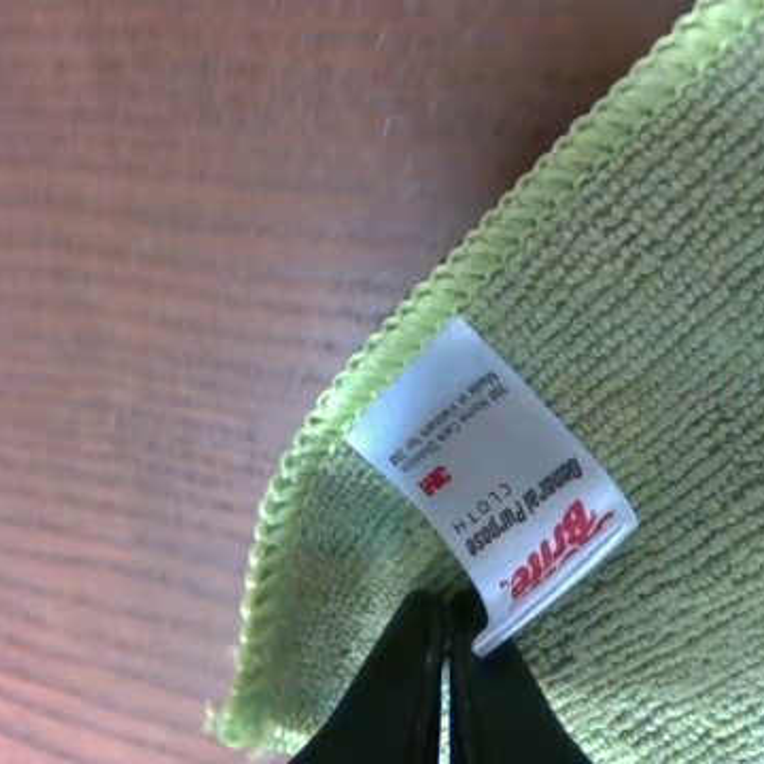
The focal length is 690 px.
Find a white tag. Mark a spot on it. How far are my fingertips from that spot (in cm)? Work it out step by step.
Where the fingertips would meet: at (435, 627), depth ≈ 9.5 cm
White tag: at (489, 478), depth ≈ 8.2 cm
Ahead = object depth − fingertip depth = 8.2 − 9.5 = -1.3 cm
Right of the fingertips ≈ 0.7 cm
Down from the fingertips ≈ -2.2 cm
Straight-line distance = √(ahead² + right² + down²) = √((-1.3)² + 0.7² + (-2.2)²) = 2.6 cm
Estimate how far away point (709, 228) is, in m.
0.07
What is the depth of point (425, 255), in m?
0.08
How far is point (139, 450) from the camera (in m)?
0.10
